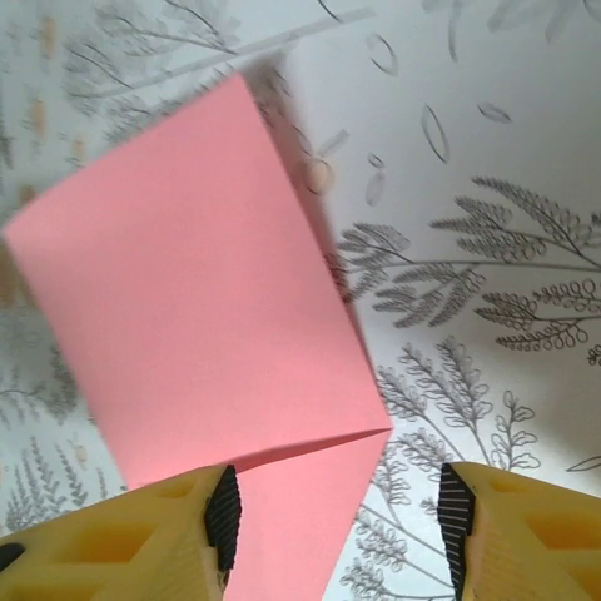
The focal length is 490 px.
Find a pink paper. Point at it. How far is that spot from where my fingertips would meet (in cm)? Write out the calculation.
Where the fingertips would meet: pixel (340, 486), depth: about 9.3 cm
Pink paper: pixel (170, 262), depth: about 14.7 cm
Forward = object depth - fingertip depth = 14.7 - 9.3 = 5.4 cm
Right of the fingertips: about -5.0 cm
Down from the fingertips: about -4.7 cm
Straight-line distance = sqrt(forward^2 + right^2 + down^2) = sqrt(5.4^2 + (-5.0)^2 + (-4.7)^2) = 8.7 cm
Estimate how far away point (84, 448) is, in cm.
23.1
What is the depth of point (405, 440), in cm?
12.4
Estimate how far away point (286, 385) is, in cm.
14.1
